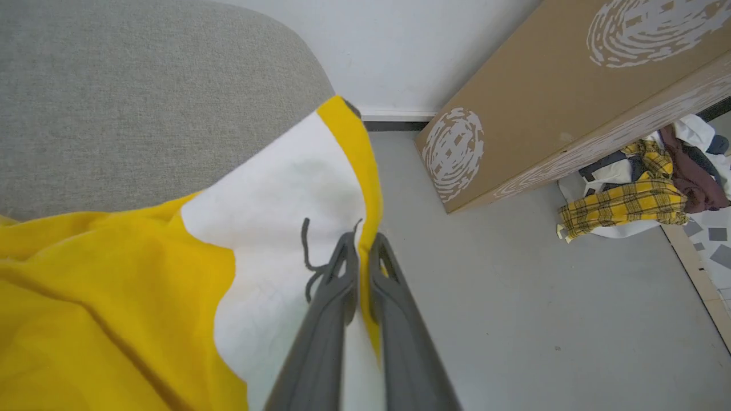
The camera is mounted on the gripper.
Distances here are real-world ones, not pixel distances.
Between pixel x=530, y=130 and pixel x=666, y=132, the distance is 21.6 in.
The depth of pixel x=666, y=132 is 28.7 in.
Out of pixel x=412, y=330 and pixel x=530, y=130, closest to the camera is pixel x=412, y=330.
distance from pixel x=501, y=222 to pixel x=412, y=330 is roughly 32.0 in
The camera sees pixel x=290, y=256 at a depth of 4.4 in.
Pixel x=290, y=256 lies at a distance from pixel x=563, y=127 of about 22.0 in.
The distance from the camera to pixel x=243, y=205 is 4.2 in.
